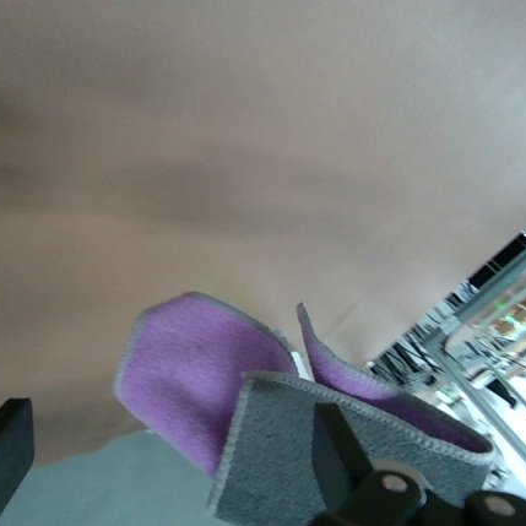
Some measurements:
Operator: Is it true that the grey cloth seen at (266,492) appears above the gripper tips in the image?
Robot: No.
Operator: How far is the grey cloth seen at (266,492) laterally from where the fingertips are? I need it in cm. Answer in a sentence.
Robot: The side-to-side move that centers the gripper on the grey cloth seen at (266,492) is 4.1 cm to the right.
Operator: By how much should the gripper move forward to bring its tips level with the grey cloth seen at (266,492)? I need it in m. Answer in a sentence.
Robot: Along where the gripper points, the separation between its tips and the grey cloth seen at (266,492) is 0.064 m.
